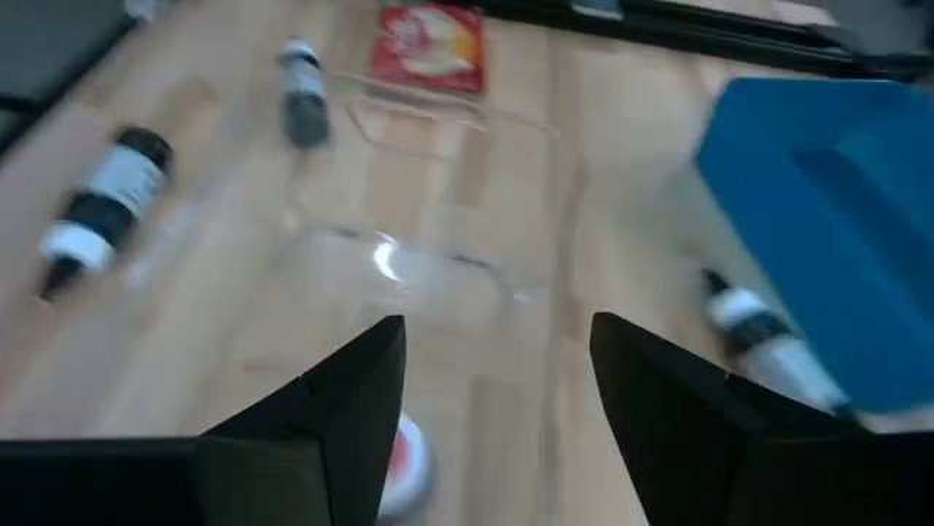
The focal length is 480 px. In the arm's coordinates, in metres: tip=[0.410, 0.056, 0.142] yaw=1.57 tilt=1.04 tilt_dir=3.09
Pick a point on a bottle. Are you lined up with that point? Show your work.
Bottle: at (114, 197)
Spot straight below the gripper: (459, 495)
Error right in the image ≈ -0.202 m
Error up in the image ≈ 0.140 m
Image right, in the arm's axes = (cos(yaw), sin(yaw)) = (cos(1.57), sin(1.57)) = (0.001, 1.000)
Image up, in the arm's axes = (-sin(yaw), cos(yaw)) = (-1.000, 0.001)
Move = error right · image right + error up · image up = -0.202 · (0.001, 1.000) + 0.140 · (-1.000, 0.001) = (-0.140, -0.202) m
Target = tip + move = (0.410, 0.056) + (-0.140, -0.202) = (0.270, -0.146) m
Distance to move = √((-0.140)² + (-0.202)²) = 0.246 m
Lined up (within 0.02 m)? 0.246 ≥ 0.02, so no
